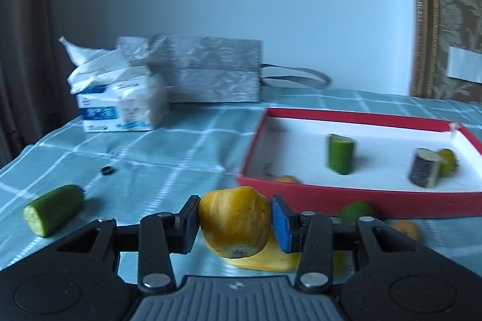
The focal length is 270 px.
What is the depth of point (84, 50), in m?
0.36
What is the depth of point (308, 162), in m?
0.31
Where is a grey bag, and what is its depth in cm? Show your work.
Pixel: (206, 69)
Edges: (221, 101), (225, 38)
Size in the image = sqrt((225 - 221)**2 + (101 - 38)**2) = 63 px
Real size ~ 11.8 cm
Distance = focal length * real size / size in the image = 270 * 11.8 / 63 = 50.6 cm
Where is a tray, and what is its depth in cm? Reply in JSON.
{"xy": [289, 140], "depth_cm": 35.7}
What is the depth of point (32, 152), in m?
0.34
